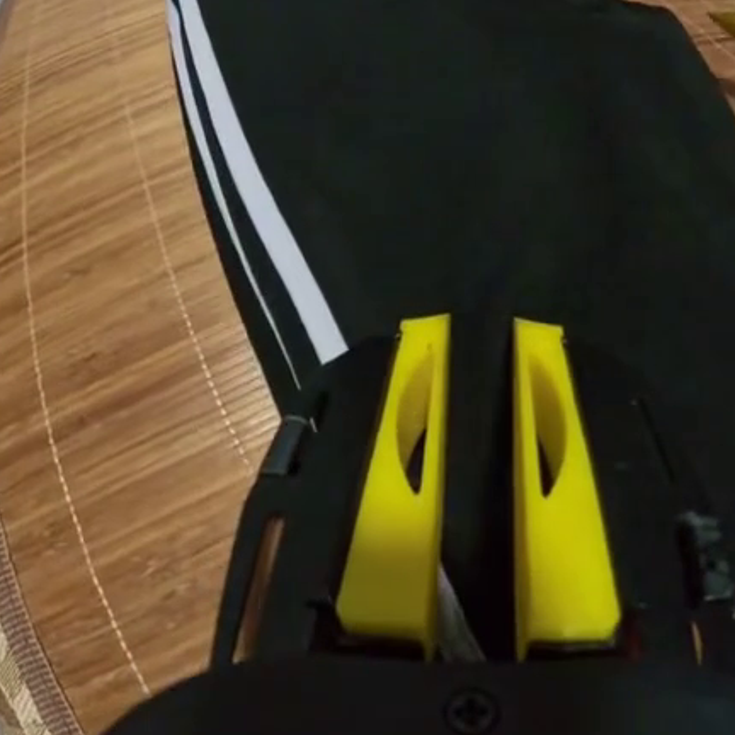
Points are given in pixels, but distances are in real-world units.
### Point [176, 320] and point [206, 696]: distance? Use a full sentence.
The straight-line distance between point [176, 320] and point [206, 696] is 187 millimetres.

### If I drew a straight line from point [211, 606] to point [203, 395], how long would it be? Use a full sentence.
The 3D distance between point [211, 606] and point [203, 395] comes to 85 millimetres.

### Is point [206, 696] more remote from the camera than point [696, 5]?
no

### Please compute the straight-line distance between point [696, 5] and point [165, 615]. Use a full sentence.
Measured in 3D, the distance from point [696, 5] to point [165, 615] is 679 millimetres.

